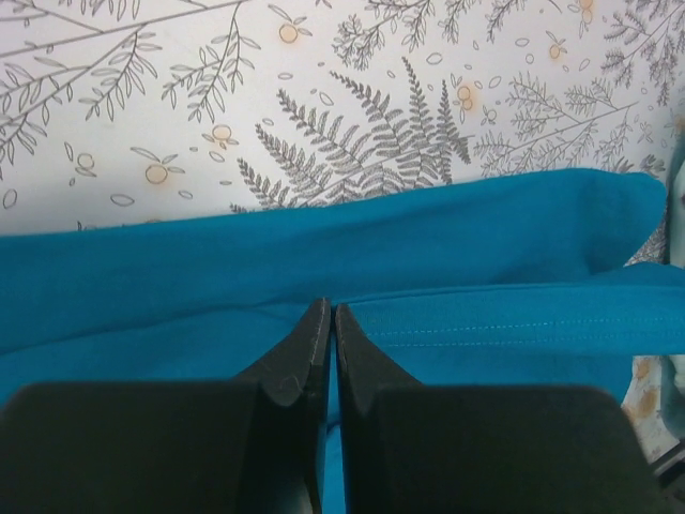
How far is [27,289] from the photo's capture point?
0.519 feet

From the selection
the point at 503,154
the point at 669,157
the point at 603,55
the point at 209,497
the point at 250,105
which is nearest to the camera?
the point at 209,497

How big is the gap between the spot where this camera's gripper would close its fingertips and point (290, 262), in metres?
0.06

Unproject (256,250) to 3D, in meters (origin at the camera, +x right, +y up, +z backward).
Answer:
(-0.036, 0.005, -0.196)

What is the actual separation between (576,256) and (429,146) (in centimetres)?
13.7

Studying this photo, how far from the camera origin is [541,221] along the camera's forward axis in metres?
0.27

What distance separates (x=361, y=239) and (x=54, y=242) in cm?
13.6

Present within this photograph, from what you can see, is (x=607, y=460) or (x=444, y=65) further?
(x=444, y=65)

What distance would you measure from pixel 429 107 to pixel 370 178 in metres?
0.05

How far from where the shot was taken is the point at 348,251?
0.715ft

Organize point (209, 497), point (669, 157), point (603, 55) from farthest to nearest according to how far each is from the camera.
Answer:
point (669, 157)
point (603, 55)
point (209, 497)

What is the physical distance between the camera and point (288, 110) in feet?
0.65

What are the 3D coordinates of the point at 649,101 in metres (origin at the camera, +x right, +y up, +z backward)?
(0.235, 0.119, -0.309)

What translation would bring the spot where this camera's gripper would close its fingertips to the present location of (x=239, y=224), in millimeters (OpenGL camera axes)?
(-42, 35, -43)

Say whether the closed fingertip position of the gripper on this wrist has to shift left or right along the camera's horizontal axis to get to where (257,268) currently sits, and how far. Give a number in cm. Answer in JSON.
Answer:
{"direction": "left", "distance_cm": 3.5}

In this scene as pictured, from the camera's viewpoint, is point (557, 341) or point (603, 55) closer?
point (557, 341)

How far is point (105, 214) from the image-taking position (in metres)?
0.17

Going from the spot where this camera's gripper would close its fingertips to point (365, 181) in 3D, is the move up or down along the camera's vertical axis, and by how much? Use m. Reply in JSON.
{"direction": "up", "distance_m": 0.060}

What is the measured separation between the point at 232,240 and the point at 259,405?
0.16 meters

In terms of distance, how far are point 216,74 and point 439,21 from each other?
12.5 centimetres

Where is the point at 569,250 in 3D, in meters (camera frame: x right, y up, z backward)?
(0.159, 0.007, -0.280)

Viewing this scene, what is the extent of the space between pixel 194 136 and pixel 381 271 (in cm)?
11.5

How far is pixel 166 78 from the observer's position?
17.4 centimetres

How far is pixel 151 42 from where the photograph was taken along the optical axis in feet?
0.56

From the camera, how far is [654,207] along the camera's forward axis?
26.6 cm

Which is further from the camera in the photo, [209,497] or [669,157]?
[669,157]

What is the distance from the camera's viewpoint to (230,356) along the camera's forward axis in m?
0.19
